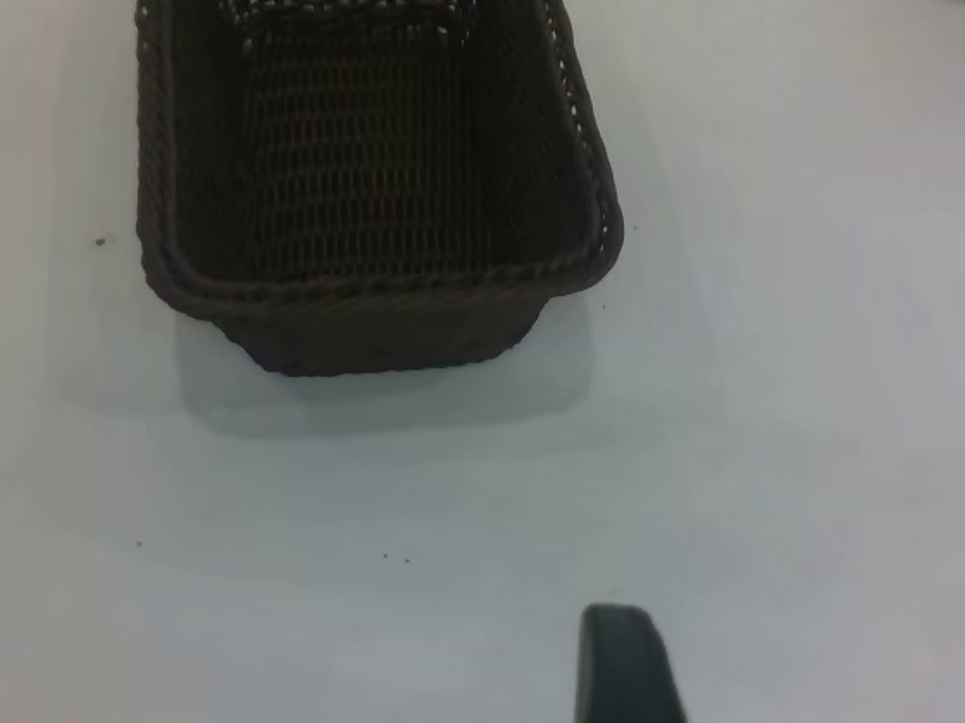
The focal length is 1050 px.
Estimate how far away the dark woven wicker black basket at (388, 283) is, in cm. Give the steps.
Physical size ≈ 19.7 cm
Edges: (138, 187), (616, 187)
Size in the image = 616 - 138 = 478 px
Depth = focal length * physical size / size in the image = 1050 * 19.7 / 478 = 43.3 cm
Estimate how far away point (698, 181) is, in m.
0.598
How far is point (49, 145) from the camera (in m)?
0.581
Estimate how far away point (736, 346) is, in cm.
53.9
